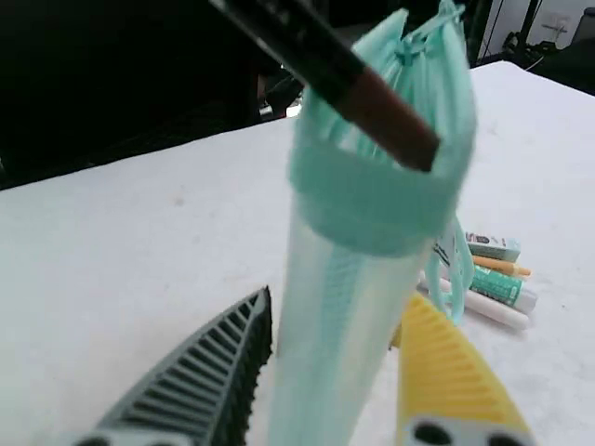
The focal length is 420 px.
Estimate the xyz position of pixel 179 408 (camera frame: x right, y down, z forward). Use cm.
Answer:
(-2.4, 3.7, 8.5)

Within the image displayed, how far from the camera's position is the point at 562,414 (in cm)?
23.9

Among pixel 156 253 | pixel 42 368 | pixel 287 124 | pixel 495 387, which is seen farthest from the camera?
pixel 287 124

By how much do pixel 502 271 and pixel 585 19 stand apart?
6.327ft

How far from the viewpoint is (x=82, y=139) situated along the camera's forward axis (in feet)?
1.975

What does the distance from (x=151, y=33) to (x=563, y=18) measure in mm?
2124

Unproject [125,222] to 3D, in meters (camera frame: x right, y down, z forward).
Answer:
(-0.154, 0.000, 0.376)

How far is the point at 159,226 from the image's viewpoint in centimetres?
37.3

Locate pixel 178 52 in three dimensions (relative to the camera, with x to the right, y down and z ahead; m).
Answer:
(-0.168, -0.240, 0.593)

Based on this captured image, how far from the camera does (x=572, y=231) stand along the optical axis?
35.4 centimetres

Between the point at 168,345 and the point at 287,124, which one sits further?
the point at 287,124

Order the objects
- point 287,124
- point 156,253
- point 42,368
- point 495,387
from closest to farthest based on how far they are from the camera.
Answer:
point 495,387, point 42,368, point 156,253, point 287,124

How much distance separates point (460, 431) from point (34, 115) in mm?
637

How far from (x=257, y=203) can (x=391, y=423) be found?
0.224m

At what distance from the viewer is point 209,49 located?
0.618 metres

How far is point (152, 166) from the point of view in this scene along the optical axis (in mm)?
439

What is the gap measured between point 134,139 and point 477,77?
20.01 inches

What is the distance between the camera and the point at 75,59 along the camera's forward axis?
0.530 m

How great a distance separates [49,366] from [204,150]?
262mm

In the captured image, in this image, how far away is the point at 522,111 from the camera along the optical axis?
0.513 m

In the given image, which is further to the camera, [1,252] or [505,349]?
[1,252]

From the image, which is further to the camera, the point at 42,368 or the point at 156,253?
the point at 156,253

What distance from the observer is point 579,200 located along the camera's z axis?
38.6cm
